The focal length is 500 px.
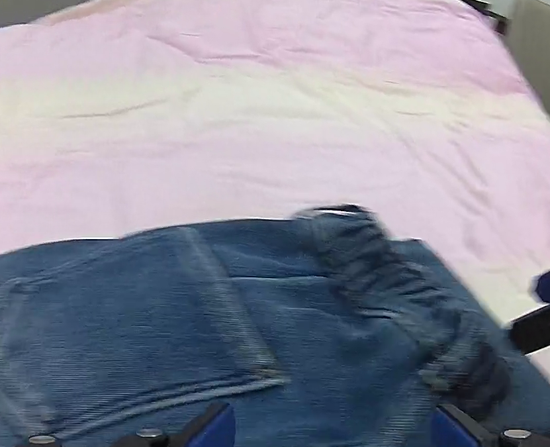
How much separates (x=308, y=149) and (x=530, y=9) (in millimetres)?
902

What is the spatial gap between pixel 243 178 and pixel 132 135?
0.15 meters

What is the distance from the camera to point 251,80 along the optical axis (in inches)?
27.00

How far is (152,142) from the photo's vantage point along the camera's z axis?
0.51m

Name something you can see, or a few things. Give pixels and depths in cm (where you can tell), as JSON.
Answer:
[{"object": "bed", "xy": [132, 130], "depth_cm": 52.6}, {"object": "pants", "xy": [225, 342]}]

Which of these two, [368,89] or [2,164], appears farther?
[368,89]

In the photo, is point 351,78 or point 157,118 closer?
point 157,118

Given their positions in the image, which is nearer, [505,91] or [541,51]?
[505,91]

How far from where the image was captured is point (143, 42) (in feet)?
2.54

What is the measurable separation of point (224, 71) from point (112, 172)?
1.017 feet

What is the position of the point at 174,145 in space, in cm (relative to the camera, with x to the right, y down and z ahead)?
(-10.7, -8.4, 51.0)

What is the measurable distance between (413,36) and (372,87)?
25.9 centimetres

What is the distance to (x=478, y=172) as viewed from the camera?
0.57m

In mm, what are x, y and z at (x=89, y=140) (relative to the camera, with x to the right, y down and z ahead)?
(-201, -94, 503)

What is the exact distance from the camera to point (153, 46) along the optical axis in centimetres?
76.7

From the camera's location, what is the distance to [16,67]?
25.30 inches

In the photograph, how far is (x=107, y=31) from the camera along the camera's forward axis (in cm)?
79.3

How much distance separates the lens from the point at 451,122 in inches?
27.16
